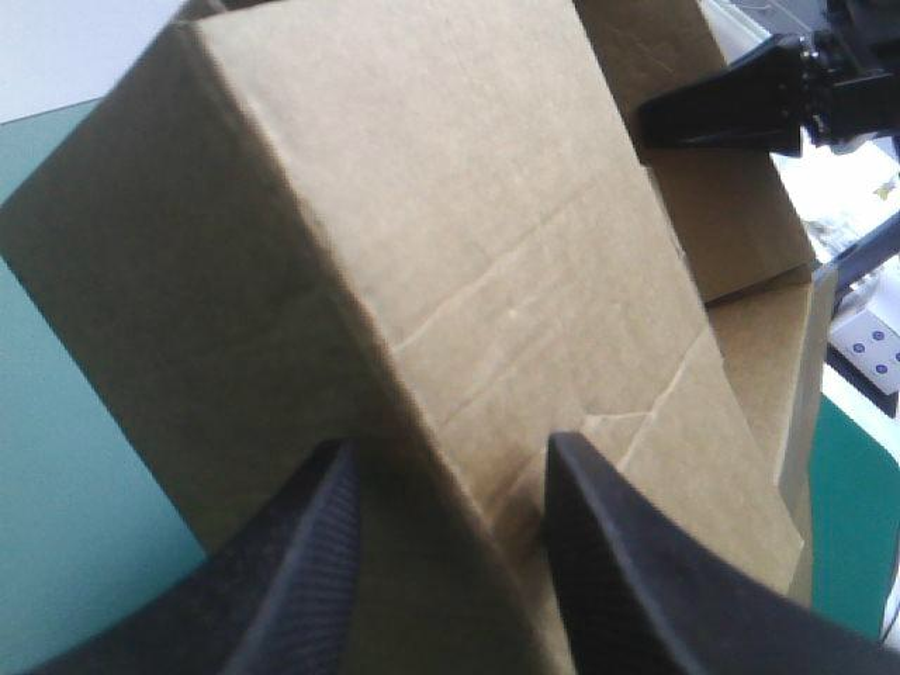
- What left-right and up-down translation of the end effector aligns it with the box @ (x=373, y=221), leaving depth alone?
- 0.5 inches to the left / 1.7 inches up
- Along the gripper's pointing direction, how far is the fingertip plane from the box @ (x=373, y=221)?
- 0.5 inches
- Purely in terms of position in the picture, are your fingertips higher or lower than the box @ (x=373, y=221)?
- lower
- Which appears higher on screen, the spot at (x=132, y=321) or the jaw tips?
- the spot at (x=132, y=321)
